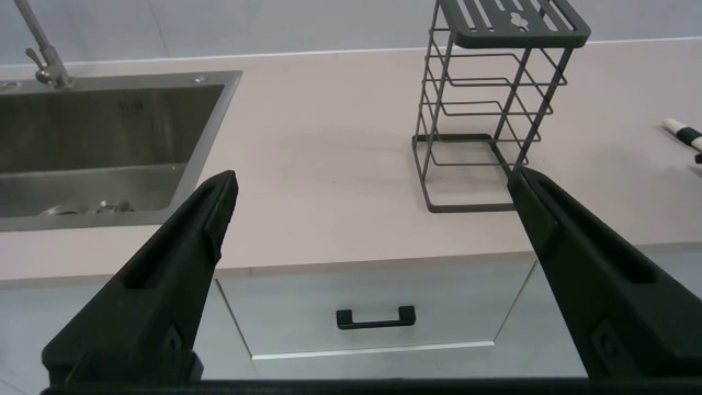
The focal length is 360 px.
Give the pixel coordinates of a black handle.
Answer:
[376,324]

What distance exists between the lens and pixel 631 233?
0.398m
